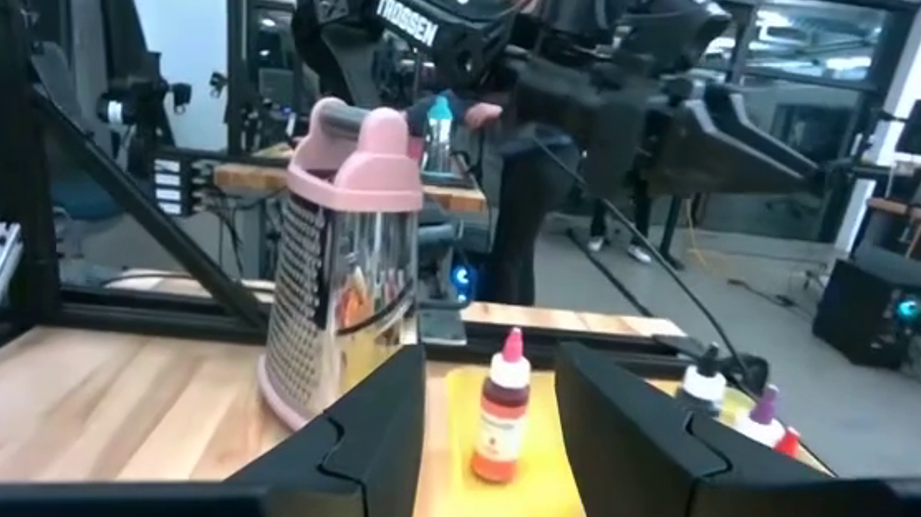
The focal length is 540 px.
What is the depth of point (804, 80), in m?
4.256
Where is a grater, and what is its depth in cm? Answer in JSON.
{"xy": [338, 267], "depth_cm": 39.2}
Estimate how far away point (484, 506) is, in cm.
38.3
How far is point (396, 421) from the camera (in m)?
0.074
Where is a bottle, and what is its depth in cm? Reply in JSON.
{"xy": [501, 421], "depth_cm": 38.7}
